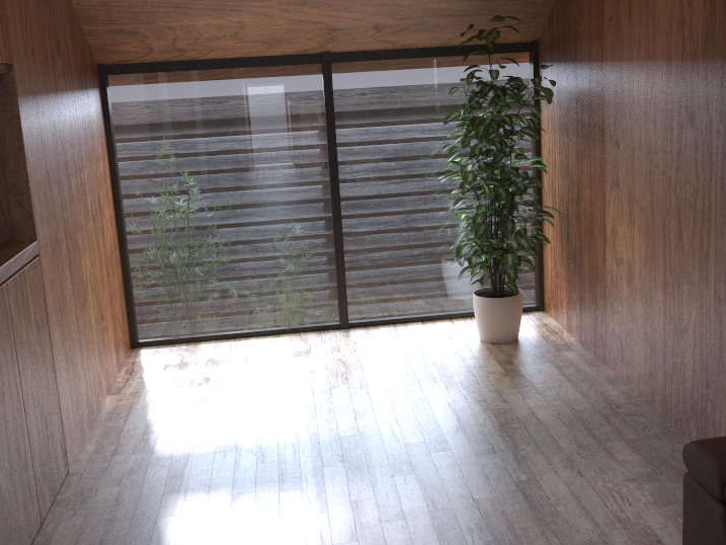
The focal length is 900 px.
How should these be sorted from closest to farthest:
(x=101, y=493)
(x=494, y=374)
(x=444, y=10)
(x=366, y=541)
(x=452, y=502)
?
(x=366, y=541)
(x=452, y=502)
(x=101, y=493)
(x=494, y=374)
(x=444, y=10)

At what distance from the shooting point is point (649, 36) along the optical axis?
3457 millimetres

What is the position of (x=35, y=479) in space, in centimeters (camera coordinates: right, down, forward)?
(-111, 70, 311)

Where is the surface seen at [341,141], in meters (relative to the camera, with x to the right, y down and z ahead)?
(-0.12, -0.73, 4.98)

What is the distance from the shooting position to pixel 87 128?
4.37m

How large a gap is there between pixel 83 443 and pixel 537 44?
312 centimetres

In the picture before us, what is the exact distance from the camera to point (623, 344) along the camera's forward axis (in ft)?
13.3

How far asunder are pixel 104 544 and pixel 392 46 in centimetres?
299

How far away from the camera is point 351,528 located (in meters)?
2.96

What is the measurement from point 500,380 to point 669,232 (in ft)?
3.76

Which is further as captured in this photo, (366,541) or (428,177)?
(428,177)

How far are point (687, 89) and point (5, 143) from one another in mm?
2458

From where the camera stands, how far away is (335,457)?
3.50 meters

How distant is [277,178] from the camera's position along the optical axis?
16.4 feet

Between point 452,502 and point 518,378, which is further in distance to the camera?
point 518,378

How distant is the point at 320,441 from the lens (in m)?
3.66

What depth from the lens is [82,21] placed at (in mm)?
4370

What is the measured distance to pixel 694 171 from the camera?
3.18 m

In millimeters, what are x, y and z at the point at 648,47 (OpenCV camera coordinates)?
(1125, -888, 3476)

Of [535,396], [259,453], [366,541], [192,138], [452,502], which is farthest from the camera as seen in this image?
[192,138]

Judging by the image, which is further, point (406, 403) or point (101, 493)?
point (406, 403)

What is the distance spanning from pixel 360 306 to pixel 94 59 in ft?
6.44

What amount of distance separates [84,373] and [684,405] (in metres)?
2.49
